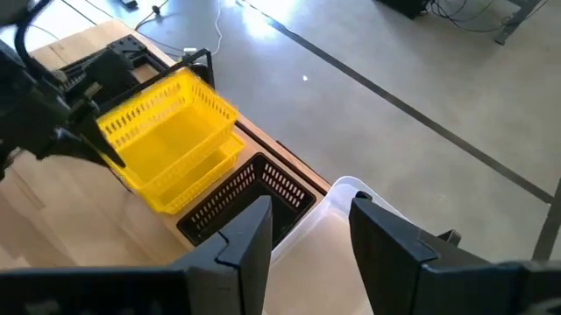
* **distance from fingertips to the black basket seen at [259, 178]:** 372 mm
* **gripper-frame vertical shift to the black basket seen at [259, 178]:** down: 144 mm
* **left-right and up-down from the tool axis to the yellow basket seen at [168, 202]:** left: 190 mm / down: 160 mm
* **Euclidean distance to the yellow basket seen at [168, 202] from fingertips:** 380 mm
